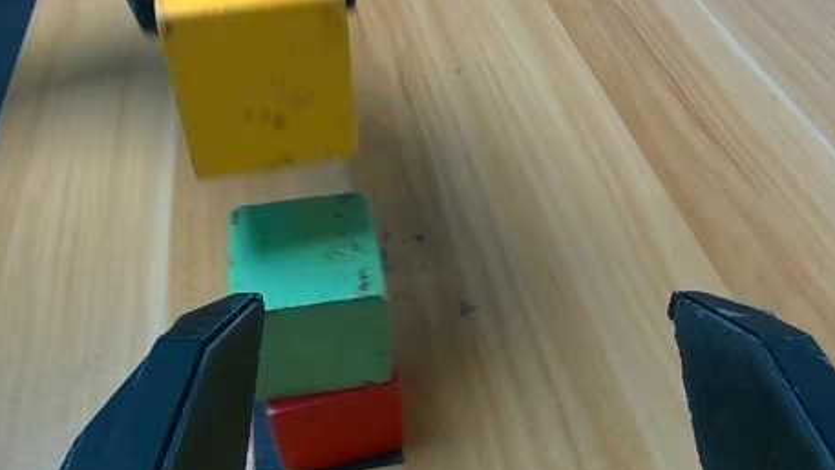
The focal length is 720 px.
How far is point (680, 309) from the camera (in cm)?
11.7
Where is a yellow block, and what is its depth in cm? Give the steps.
Position in the image: (253, 26)
Opposite edges: (170, 69), (347, 47)
Apparent size = √((347 - 170)² + (69 - 47)²) = 178 px
Real size ≈ 4.1 cm
Depth = focal length · real size / apparent size = 720 · 4.1 / 178 = 16.6 cm
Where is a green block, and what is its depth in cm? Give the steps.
Position in the image: (302, 253)
Opposite edges: (295, 199), (321, 389)
Apparent size = √((321 - 295)² + (389 - 199)²) = 192 px
Real size ≈ 5.5 cm
Depth = focal length · real size / apparent size = 720 · 5.5 / 192 = 20.6 cm
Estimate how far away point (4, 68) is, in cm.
195.1
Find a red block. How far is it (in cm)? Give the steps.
Position in the image: (331, 428)
Opposite edges: (276, 440), (402, 416)
Apparent size = √((402 - 276)² + (440 - 416)²) = 128 px
Real size ≈ 3.9 cm
Depth = focal length · real size / apparent size = 720 · 3.9 / 128 = 21.9 cm
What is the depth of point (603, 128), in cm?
35.4
